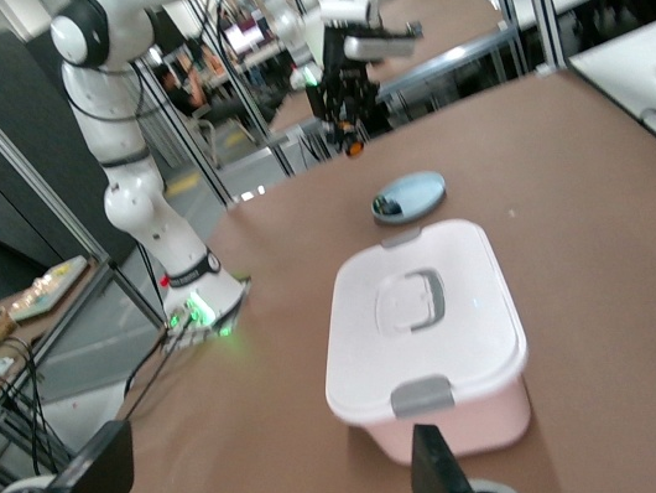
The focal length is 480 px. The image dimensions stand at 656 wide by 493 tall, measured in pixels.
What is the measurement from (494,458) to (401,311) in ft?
0.677

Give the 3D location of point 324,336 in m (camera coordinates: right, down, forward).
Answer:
(-0.007, 0.170, 0.906)

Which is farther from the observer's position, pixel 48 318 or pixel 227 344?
pixel 48 318

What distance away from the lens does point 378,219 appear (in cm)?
117.4

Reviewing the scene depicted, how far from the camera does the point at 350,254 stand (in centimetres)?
110.4

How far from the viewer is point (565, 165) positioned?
3.301 feet

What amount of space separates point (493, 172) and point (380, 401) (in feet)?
2.471

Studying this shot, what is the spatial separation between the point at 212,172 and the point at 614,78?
123.2 centimetres

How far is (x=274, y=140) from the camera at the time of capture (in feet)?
7.390

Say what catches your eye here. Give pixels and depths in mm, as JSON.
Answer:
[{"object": "blue plate", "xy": [410, 195], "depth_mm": 1183}]

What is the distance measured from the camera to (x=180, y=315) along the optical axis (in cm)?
112.4

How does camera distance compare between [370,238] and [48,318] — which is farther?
[48,318]

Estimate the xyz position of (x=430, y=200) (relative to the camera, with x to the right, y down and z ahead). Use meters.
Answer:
(0.235, -0.107, 1.123)

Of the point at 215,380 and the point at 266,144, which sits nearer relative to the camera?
the point at 215,380

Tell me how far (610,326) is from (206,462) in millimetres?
649

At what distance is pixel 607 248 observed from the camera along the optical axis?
0.767 meters

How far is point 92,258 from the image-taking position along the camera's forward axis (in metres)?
1.955

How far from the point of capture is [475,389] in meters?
0.489
